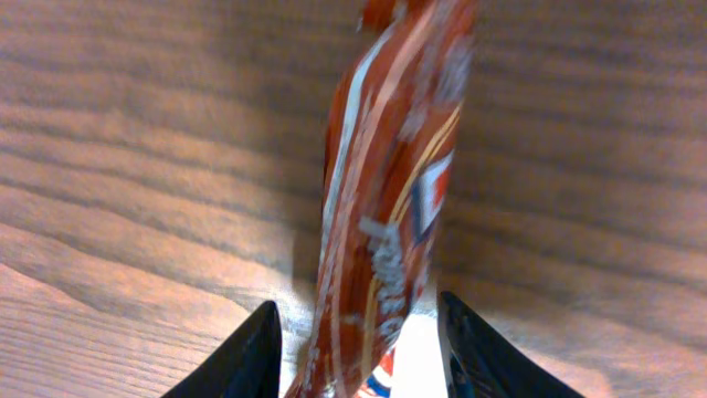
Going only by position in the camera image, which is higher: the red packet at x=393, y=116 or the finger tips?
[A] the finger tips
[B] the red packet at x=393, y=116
B
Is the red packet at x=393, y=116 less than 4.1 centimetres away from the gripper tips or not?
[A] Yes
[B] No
B
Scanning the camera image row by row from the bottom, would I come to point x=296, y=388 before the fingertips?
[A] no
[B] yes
B
